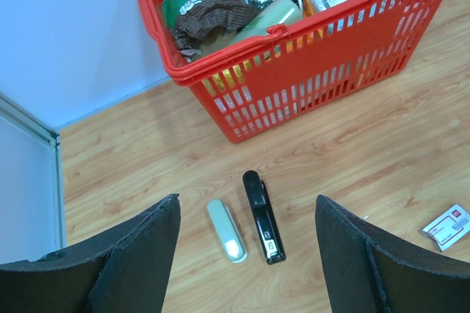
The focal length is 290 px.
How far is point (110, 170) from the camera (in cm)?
62.5
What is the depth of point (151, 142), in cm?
63.7
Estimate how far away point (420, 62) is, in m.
0.591
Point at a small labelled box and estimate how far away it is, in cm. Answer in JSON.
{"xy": [455, 223], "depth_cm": 43.1}
